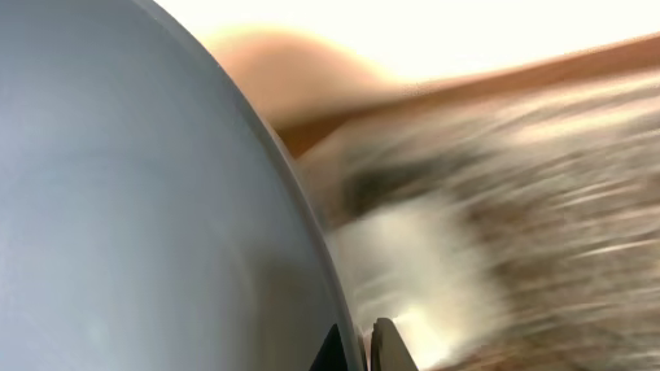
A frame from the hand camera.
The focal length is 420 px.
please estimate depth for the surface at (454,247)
38.6 cm
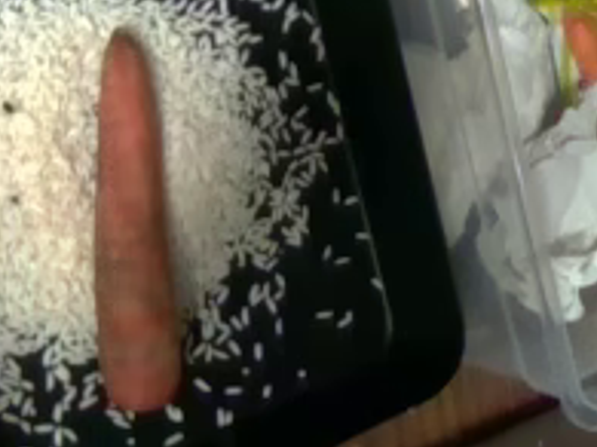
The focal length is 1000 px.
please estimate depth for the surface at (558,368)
35.3 cm
